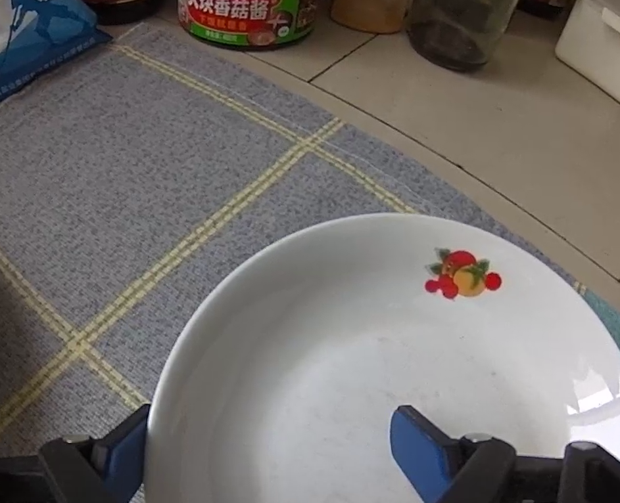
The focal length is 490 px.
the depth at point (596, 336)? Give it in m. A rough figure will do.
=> 0.16 m
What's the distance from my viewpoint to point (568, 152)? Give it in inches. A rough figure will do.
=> 11 in
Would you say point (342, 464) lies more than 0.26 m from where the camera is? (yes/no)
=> no
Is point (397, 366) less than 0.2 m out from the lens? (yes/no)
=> yes
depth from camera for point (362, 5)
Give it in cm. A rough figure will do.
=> 31 cm
